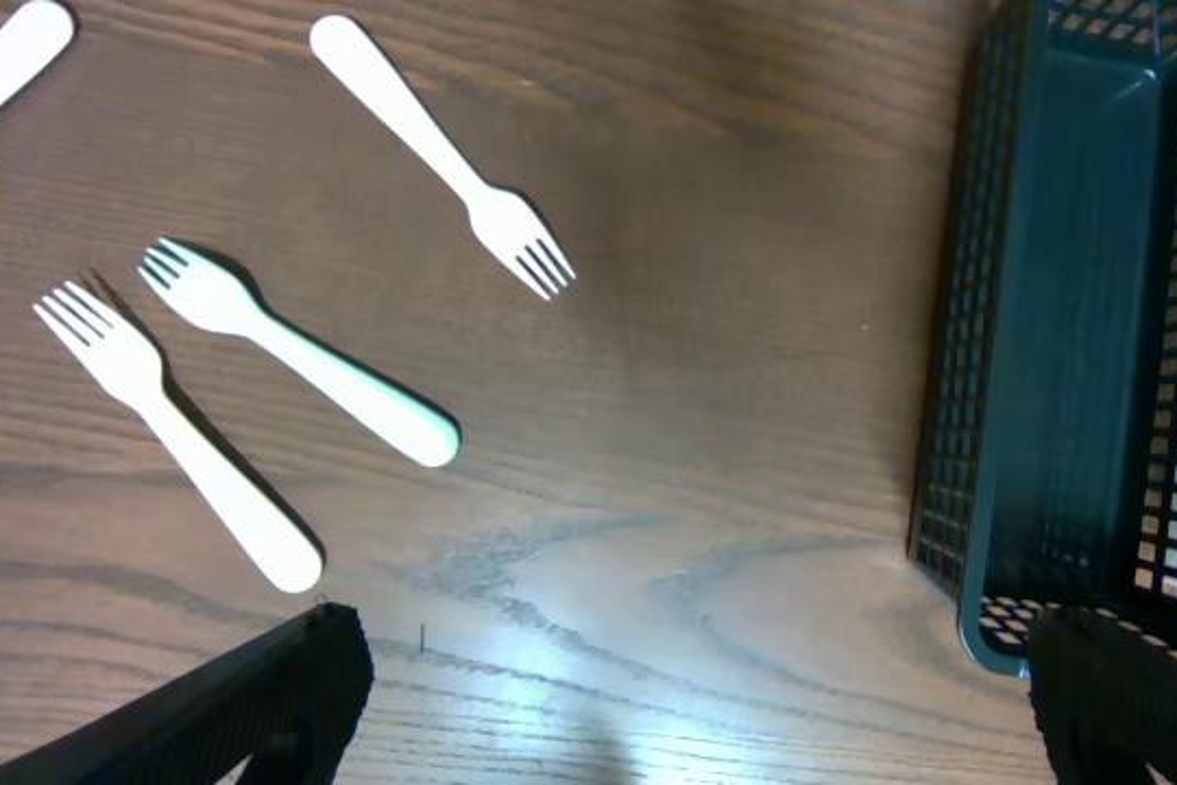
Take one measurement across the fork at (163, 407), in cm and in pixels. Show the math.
Physical size ≈ 16.7 cm
Endpoints: (59, 288), (314, 580)
Apparent size = √((314 - 59)² + (580 - 288)²) = 388 px
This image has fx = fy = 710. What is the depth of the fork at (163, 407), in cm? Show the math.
Distance = focal length · physical size / apparent size = 710 · 16.7 / 388 = 30.6 cm
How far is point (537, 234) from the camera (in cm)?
32.0
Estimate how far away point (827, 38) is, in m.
0.34
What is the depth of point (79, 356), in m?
0.30
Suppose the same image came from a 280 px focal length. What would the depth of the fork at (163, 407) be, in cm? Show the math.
Distance = focal length · physical size / apparent size = 280 · 16.7 / 388 = 12.1 cm
